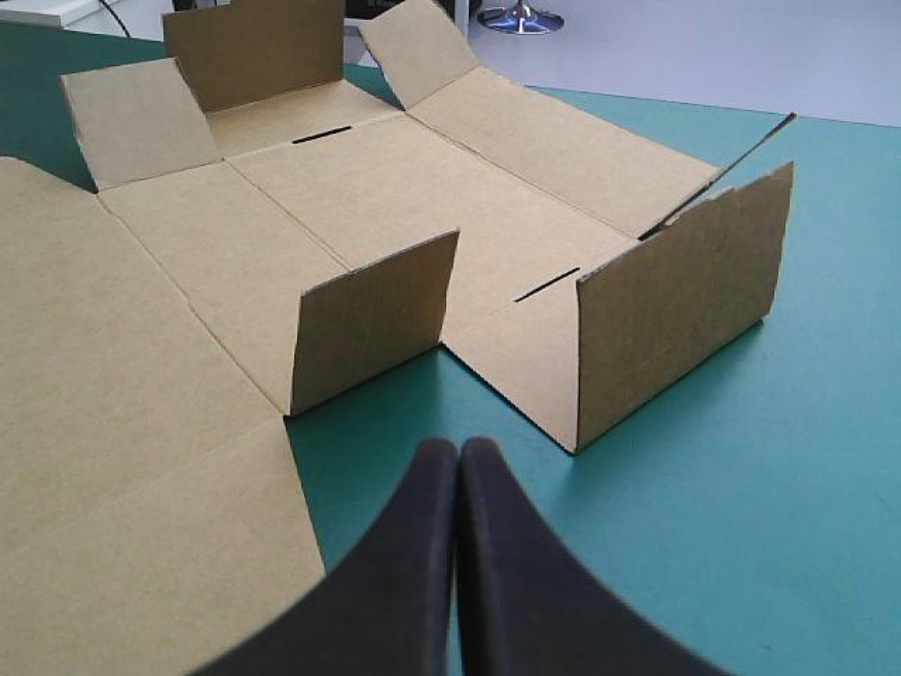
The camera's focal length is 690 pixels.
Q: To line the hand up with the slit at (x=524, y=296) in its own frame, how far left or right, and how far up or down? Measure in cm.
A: right 4.6 and down 7.8
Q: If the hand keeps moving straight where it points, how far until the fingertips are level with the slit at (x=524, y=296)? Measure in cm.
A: 31.3
